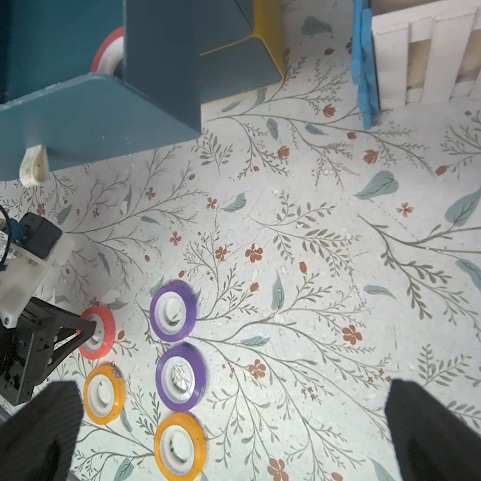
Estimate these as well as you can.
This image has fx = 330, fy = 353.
What two moves in the plane perpendicular to the gripper's axis would put the TCP in line with the orange tape roll at [178, 440]?
5.4 centimetres to the left, 24.3 centimetres down.
What side-to-side motion aligns the claw with the purple roll at [182, 370]?
5.3 centimetres to the left.
Tell me whether the jaws would still fall short of the orange tape roll at [178, 440] once pushed 32 centimetres along their axis. Reply YES or NO.
NO.
